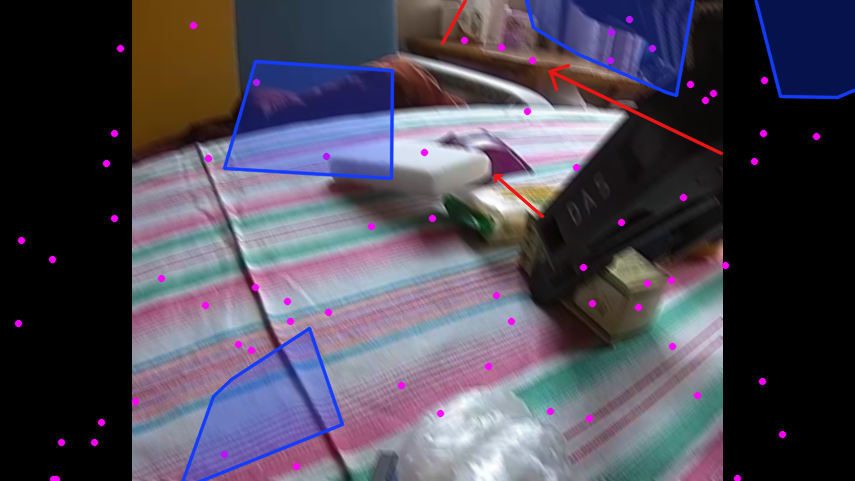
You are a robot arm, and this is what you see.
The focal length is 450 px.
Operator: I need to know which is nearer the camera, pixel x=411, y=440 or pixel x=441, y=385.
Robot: pixel x=411, y=440
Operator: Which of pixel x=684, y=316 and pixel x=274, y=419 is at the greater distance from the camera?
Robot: pixel x=684, y=316
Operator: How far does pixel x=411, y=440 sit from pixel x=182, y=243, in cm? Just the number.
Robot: 19.5
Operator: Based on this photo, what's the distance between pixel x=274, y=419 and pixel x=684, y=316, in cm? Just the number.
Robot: 19.7
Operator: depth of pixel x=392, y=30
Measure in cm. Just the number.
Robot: 99.2
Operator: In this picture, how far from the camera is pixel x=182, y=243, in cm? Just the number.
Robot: 22.9
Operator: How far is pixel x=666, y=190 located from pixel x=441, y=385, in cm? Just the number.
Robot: 9.8
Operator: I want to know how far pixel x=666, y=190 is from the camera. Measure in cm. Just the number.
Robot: 10.3
